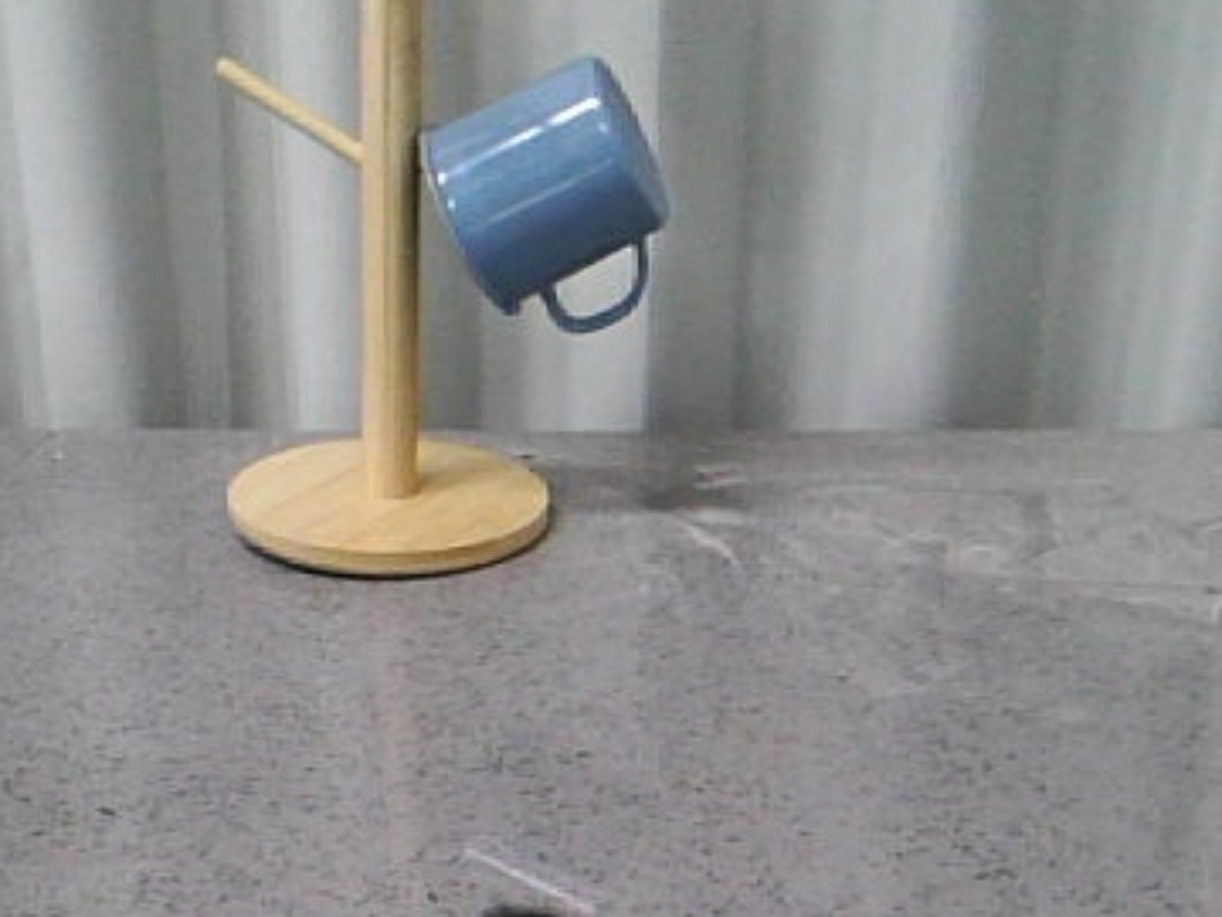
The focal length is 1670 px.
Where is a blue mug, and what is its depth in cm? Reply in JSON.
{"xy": [548, 178], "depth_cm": 56.1}
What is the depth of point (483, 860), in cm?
42.4
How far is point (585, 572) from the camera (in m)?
0.609
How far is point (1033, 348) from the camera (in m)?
0.786
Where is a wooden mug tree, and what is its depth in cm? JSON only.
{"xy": [395, 500], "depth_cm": 64.3}
